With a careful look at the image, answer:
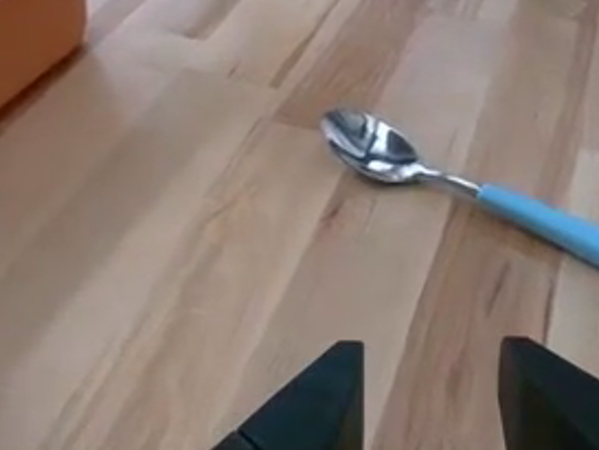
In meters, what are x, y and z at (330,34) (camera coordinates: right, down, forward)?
(0.016, -0.093, 0.351)

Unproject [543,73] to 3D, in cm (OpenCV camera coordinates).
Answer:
(11.6, -7.2, 32.9)

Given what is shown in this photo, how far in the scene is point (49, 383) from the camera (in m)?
0.215

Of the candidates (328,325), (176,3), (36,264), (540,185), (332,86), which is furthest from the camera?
(176,3)

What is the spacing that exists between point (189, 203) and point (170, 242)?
2.1 cm

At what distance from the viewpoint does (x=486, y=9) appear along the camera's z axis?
370mm

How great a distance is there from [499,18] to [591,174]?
4.80 inches

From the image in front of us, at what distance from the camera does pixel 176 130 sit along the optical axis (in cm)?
29.8

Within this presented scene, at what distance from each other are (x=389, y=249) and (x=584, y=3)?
0.217 m

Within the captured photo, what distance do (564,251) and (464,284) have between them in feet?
0.139

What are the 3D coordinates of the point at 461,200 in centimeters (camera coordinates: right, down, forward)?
(6.3, -0.9, 26.8)

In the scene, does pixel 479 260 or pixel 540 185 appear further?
pixel 540 185

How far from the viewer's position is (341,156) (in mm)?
280

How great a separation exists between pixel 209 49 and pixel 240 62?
0.018 m

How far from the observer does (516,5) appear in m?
0.372

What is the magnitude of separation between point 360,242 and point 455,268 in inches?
1.36

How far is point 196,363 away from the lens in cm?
21.9

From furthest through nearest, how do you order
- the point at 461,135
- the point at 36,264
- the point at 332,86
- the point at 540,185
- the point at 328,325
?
the point at 332,86 → the point at 461,135 → the point at 540,185 → the point at 36,264 → the point at 328,325

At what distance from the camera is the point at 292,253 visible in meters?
0.250

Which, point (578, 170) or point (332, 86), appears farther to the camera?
point (332, 86)

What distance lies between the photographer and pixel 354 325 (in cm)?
22.8

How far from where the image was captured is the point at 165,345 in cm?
22.4
